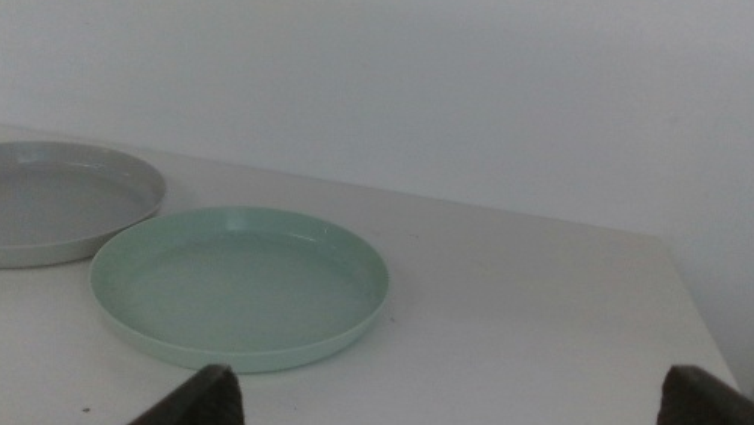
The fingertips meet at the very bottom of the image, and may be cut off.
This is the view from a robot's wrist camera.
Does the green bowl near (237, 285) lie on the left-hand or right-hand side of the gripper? left
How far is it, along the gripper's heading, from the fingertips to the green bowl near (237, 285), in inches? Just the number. 12.3
